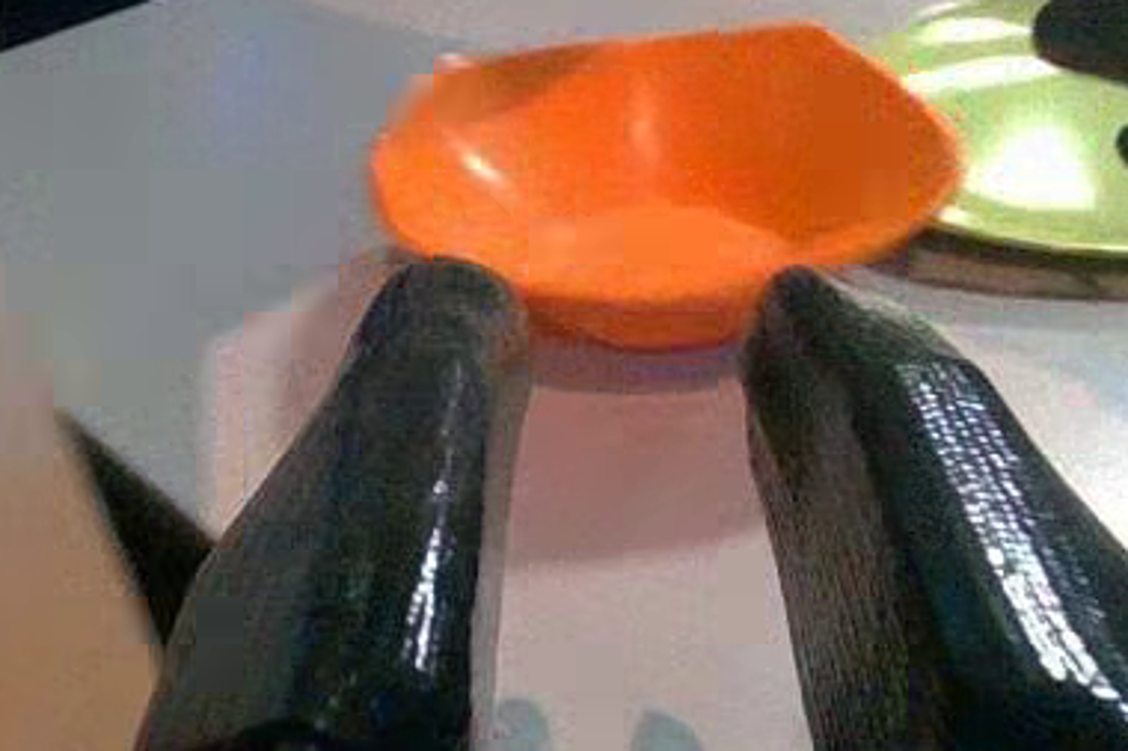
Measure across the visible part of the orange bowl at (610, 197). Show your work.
Physical size ≈ 17.4 cm
Opposite edges: (385, 221), (958, 162)
Size in pixels = √((958 - 385)² + (221 - 162)²) = 576 px
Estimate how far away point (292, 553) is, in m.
0.065
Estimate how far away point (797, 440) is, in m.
0.088
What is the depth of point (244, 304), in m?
0.428
